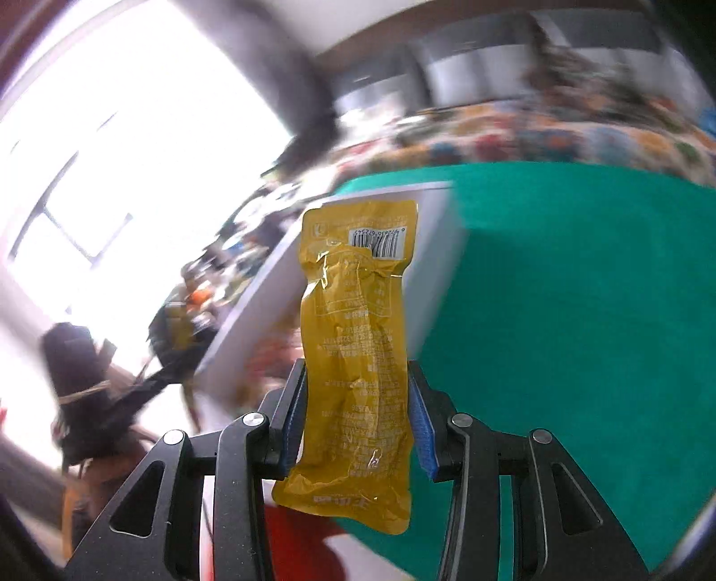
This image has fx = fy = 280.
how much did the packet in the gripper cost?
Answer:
can't tell from the photo
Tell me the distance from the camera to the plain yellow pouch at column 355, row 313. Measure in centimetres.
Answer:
approximately 11.5cm
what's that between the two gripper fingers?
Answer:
a shiny yellow plastic packet
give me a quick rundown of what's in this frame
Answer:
A black two-fingered gripper holds up a shiny yellow packet with a barcode, with a green surface, a pale box and blurry piles of colourful items behind it.
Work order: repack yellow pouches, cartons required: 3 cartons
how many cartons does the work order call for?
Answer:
The work order calls for 3 cartons.
